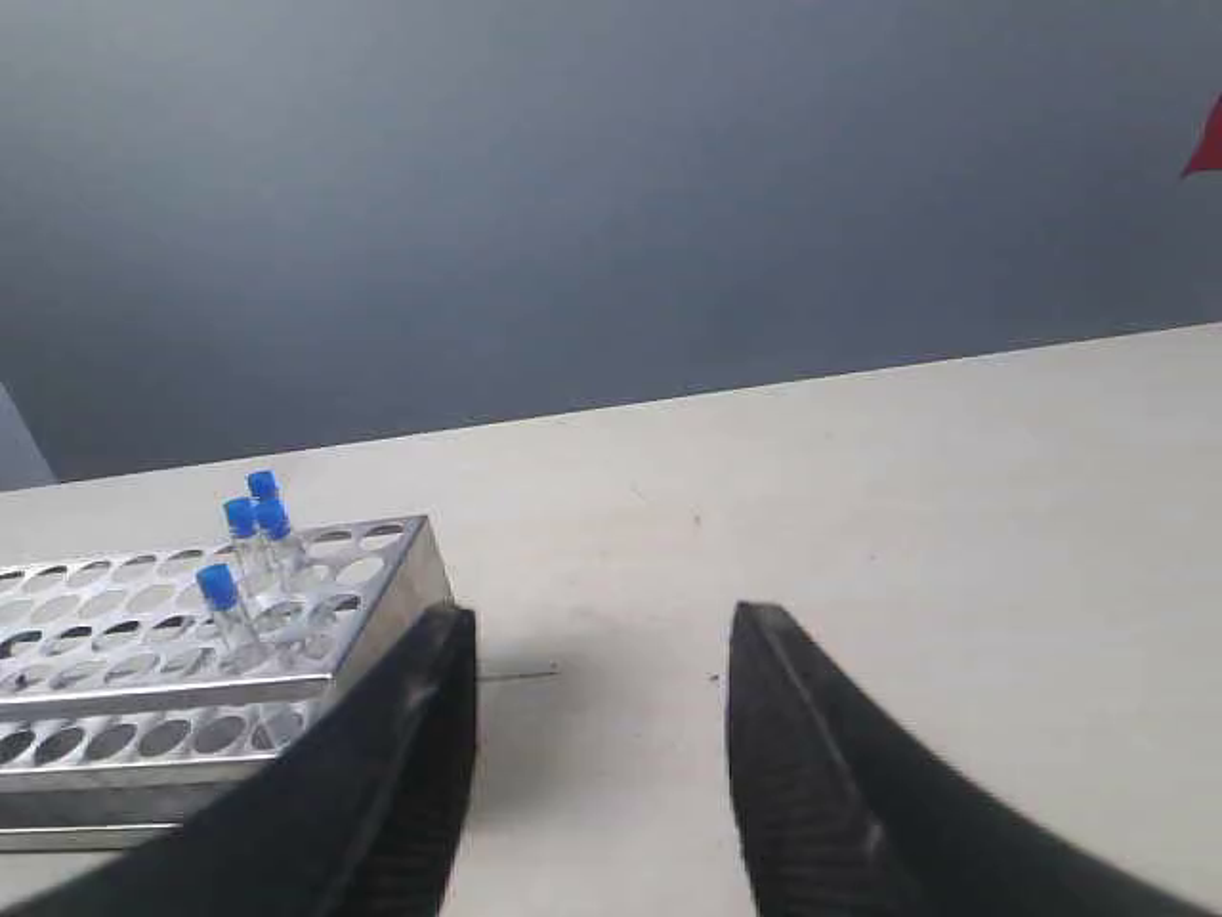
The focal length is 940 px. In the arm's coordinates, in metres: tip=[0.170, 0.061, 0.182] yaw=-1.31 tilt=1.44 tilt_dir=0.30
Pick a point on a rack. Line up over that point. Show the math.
Rack: pixel (193, 669)
Where the gripper would land: below the picture
Offset right in the picture ~ -0.196 m
Offset up in the picture ~ 0.189 m
Picture right, in the arm's axes = (cos(yaw), sin(yaw)) = (cos(-1.31), sin(-1.31)) = (0.258, -0.966)
Picture up, in the arm's axes = (-sin(yaw), cos(yaw)) = (0.966, 0.258)
Move = offset right * picture right + offset up * picture up = -0.196 * (0.258, -0.966) + 0.189 * (0.966, 0.258) = (0.132, 0.238) m
Target = tip + move = (0.170, 0.061) + (0.132, 0.238) = (0.302, 0.299) m
Length of the move = sqrt(0.132**2 + 0.238**2) = 0.272 m
Lined up to begin with (within 0.02 m)? 0.272 >= 0.02, so no
